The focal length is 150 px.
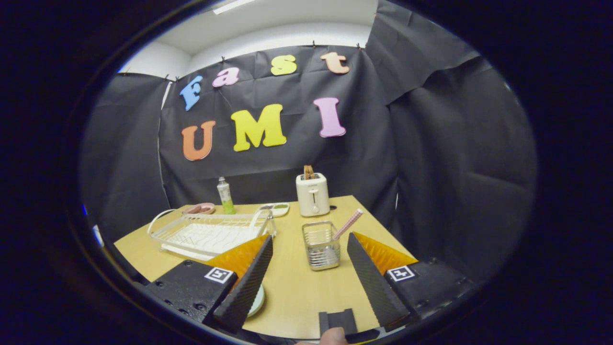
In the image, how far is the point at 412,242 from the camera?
2.237 ft

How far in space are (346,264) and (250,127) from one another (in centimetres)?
90.0

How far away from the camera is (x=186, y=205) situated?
855mm

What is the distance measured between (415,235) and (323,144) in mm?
808

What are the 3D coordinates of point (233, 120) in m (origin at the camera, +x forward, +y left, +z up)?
(0.816, 0.485, 0.403)

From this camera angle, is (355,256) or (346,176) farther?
(346,176)

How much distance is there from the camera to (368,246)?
110mm

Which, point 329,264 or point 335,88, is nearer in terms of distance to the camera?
point 329,264

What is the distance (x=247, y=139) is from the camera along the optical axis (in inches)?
33.28

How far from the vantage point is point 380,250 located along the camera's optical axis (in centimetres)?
9.9

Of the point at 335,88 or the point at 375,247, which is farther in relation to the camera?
the point at 335,88

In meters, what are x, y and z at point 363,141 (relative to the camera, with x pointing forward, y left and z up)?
(0.851, -0.307, 0.237)

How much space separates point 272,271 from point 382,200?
2.745ft

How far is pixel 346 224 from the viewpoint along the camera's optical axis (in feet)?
0.85

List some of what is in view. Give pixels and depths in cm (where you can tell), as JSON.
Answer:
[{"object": "white toaster", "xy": [312, 194], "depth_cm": 58.7}, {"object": "small white tray", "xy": [275, 209], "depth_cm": 70.2}, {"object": "pink-handled spoon", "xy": [348, 224], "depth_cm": 25.8}, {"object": "wooden table", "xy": [297, 288], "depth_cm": 21.9}, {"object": "pale plate", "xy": [258, 301]}, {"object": "pink dish", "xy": [201, 208], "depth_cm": 73.3}]

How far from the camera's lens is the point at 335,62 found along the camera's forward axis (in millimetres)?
748

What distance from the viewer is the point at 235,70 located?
0.74 m

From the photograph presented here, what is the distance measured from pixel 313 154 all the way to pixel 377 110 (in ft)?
1.66
